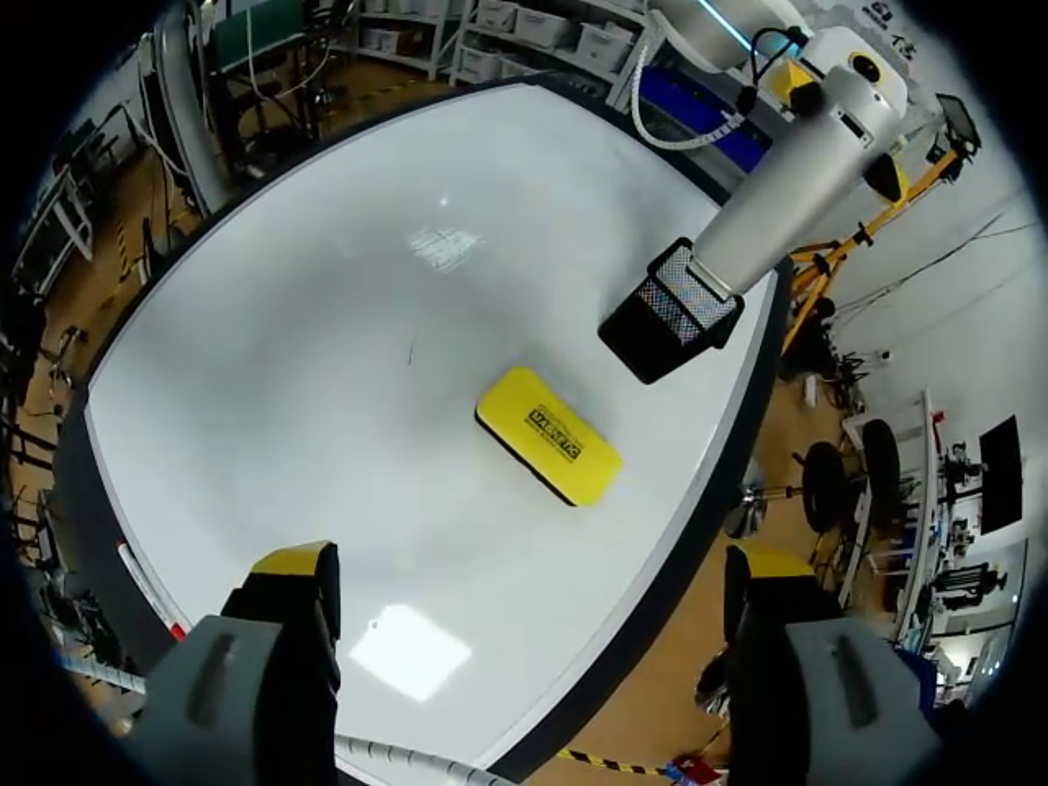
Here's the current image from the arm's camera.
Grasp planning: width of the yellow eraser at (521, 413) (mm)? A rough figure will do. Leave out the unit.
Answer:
50
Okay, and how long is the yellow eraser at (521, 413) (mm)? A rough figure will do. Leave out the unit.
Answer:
109
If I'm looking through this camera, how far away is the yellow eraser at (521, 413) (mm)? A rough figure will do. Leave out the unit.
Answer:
243
